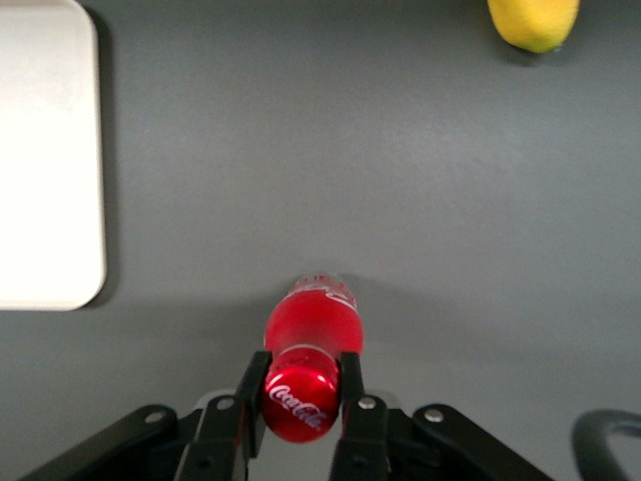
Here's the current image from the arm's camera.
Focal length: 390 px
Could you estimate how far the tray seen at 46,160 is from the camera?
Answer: ~33.8 centimeters
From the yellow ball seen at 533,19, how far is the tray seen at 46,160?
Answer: ~41.1 centimeters
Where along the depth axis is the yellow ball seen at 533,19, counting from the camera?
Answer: ~27.6 centimeters
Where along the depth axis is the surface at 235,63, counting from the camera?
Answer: ~32.8 centimeters
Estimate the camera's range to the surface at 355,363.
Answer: ~13.7 centimeters
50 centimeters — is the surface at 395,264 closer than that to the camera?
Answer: yes
